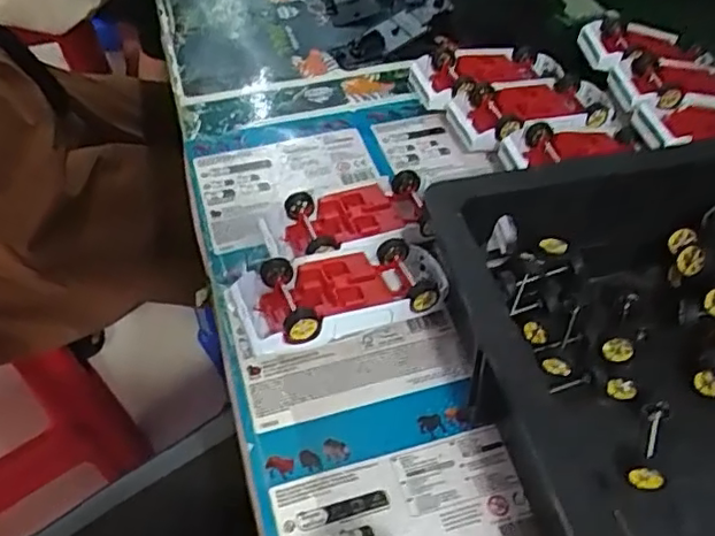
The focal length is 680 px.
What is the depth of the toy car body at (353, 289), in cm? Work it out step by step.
Endpoints: (240, 319), (442, 268)
True size ~ 12.9 cm
Size in the image = sqrt((442 - 240)**2 + (319 - 268)**2) = 208 px
Distance = focal length * true size / size in the image = 680 * 12.9 / 208 = 42.2 cm
